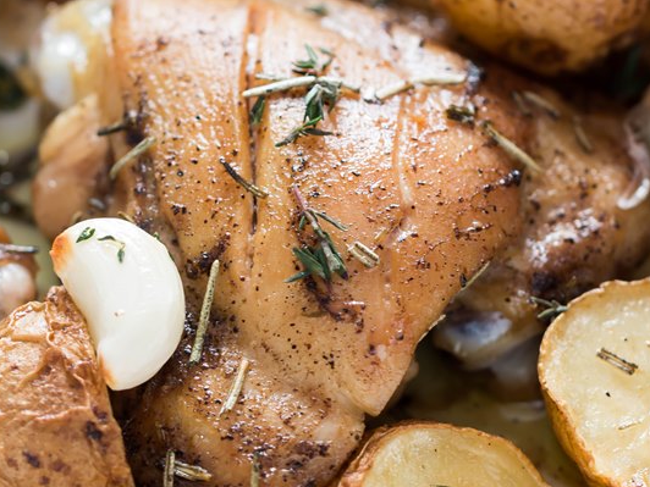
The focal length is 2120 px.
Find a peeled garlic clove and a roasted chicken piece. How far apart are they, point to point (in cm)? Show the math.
Peeled garlic clove: at (122, 295), depth ~ 33.2 cm
Roasted chicken piece: at (313, 214), depth ~ 33.7 cm
Difference in the image plane ~ 3.2 cm
Depth difference = 33.7 - 33.2 = 0.5 cm
Distance = sqrt(difference in the image plane**2 + depth difference**2) = sqrt(3.2**2 + 0.5**2) = 3.2 cm
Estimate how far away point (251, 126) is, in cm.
34.8
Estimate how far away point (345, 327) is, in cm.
33.5
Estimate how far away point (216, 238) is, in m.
0.34
